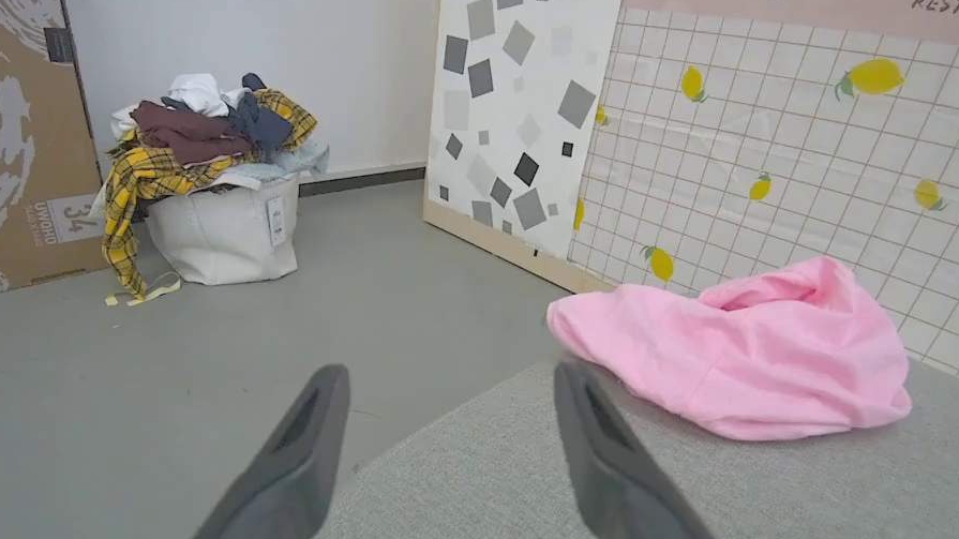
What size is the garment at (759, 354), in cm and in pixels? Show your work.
True span ≈ 18.6 cm
Edges: (617, 374), (896, 335)
Span in the image = sqrt((896 - 617)^2 + (374 - 335)^2) = 282 px
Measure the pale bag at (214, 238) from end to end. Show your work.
True span ≈ 32.8 cm
Edges: (158, 248), (293, 225)
Span in the image = sqrt((293 - 158)^2 + (248 - 225)^2) = 137 px
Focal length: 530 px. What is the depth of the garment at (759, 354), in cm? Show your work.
Depth = focal length * true span / span in the image = 530 * 18.6 / 282 = 35.0 cm
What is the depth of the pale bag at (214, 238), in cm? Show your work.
Depth = focal length * true span / span in the image = 530 * 32.8 / 137 = 126.9 cm
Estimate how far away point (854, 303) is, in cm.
34.6
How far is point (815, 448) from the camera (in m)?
0.34
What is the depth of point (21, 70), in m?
1.01
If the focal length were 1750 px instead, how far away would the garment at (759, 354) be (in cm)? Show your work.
Depth = focal length * true span / span in the image = 1750 * 18.6 / 282 = 115.4 cm
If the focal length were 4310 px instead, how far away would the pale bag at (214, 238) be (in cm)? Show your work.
Depth = focal length * true span / span in the image = 4310 * 32.8 / 137 = 1031.9 cm
